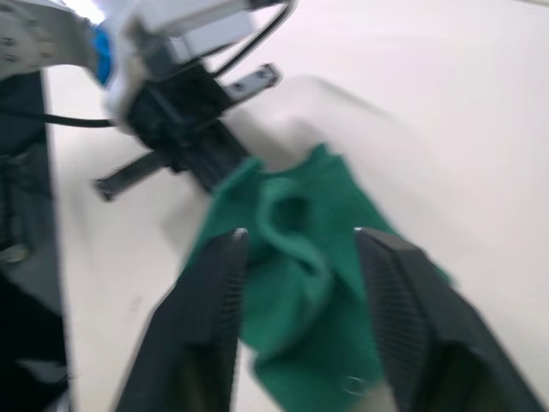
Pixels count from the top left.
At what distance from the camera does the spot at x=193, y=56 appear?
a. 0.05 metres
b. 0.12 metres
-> b
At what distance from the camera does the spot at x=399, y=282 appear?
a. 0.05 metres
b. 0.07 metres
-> b
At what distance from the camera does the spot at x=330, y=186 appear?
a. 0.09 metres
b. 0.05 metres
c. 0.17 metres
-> c
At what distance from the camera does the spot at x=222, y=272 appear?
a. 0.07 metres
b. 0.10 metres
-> a
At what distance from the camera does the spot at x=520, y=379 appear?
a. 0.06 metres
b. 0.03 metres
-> a
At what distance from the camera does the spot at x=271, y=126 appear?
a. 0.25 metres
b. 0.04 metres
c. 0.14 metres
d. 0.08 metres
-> a
